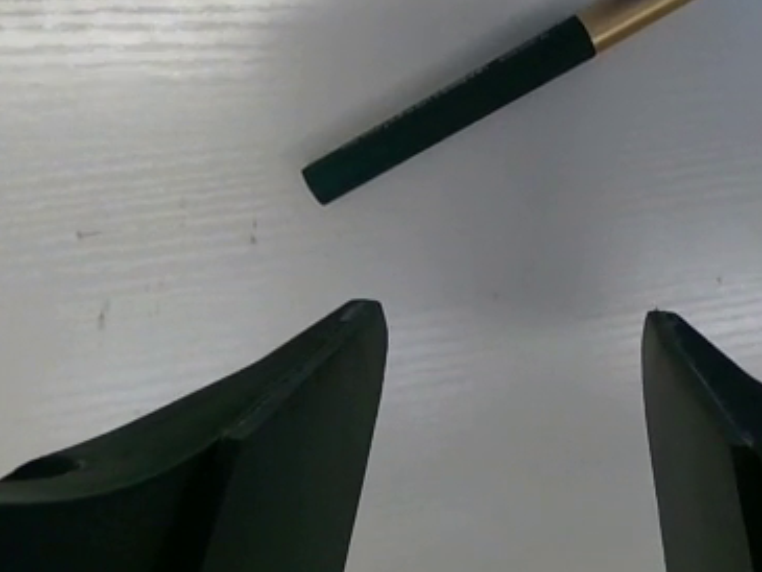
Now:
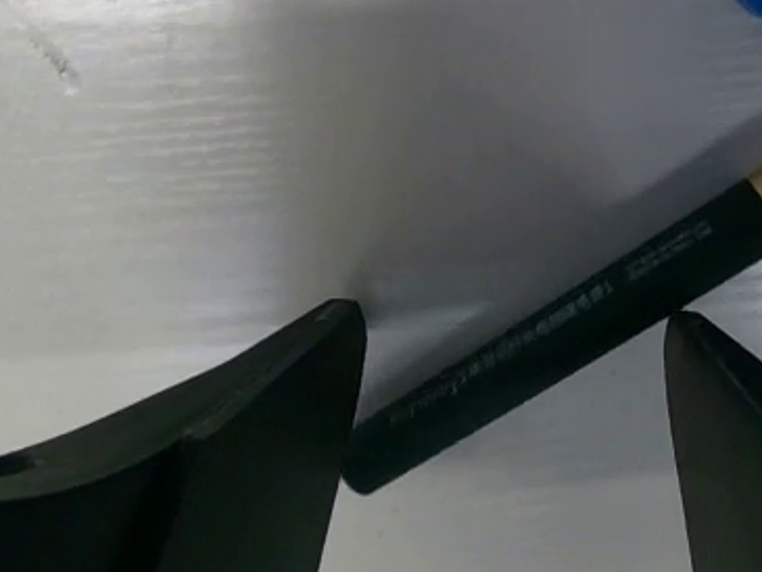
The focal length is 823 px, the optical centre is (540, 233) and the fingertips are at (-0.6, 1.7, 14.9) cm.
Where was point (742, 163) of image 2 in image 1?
[571, 4]
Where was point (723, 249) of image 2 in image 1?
[558, 53]
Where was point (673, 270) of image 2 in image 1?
[527, 58]
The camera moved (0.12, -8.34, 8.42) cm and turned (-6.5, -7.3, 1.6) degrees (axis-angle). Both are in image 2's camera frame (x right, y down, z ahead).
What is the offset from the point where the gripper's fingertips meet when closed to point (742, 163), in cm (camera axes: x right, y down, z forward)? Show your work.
Same point in image 1: (571, 4)
Lens distortion: small
Corrected for the turn = (571, 4) rotated by (6.5, 7.3, -1.6) degrees = (672, -107)
Shift in y = -107 − 163 = -270 px
Pixels from centre = -107 − 233 = -340 px
Depth = (focal length × move down − pixels from centre × move ahead) ÷ shift = (823 × (-8.34) − (-340) × 8.42) ÷ (-270) = (-6863.82 − (-2862.8)) ÷ (-270) = -4001.02 ÷ (-270) = 14.8 cm
Right of the camera = (x − centre x) × depth ÷ focal length = (742 − 540) × 14.8 ÷ 823 = 3.6 cm
Down from the camera = (y − centre y) × depth ÷ focal length = (163 − 233) × 14.8 ÷ 823 = -1.3 cm
From the fingertips = (right, down, depth) − fingertips = (3.6, -1.3, 14.8) − (-0.6, 1.7, 14.9) = (4.2, -3.0, -0.1) cm
Between the fingers? no
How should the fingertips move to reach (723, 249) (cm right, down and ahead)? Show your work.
Same point in image 1: (558, 53)
Lens distortion: small
Corrected for the turn = (558, 53) rotated by (6.5, 7.3, -1.6) degrees = (660, -52)
Shift in y = -52 − 249 = -301 px
Pixels from centre = -52 − 233 = -285 px
Depth = (focal length × move down − pixels from centre × move ahead) ÷ shift = (823 × (-8.34) − (-285) × 8.42) ÷ (-301) = (-6863.82 − (-2399.7)) ÷ (-301) = -4464.12 ÷ (-301) = 14.8 cm
Right of the camera = (x − centre x) × depth ÷ focal length = (723 − 540) × 14.8 ÷ 823 = 3.3 cm
Down from the camera = (y − centre y) × depth ÷ focal length = (249 − 233) × 14.8 ÷ 823 = 0.3 cm
From the fingertips = (right, down, depth) − fingertips = (3.3, 0.3, 14.8) − (-0.6, 1.7, 14.9) = (3.9, -1.4, -0.1) cm
Between the fingers? maybe
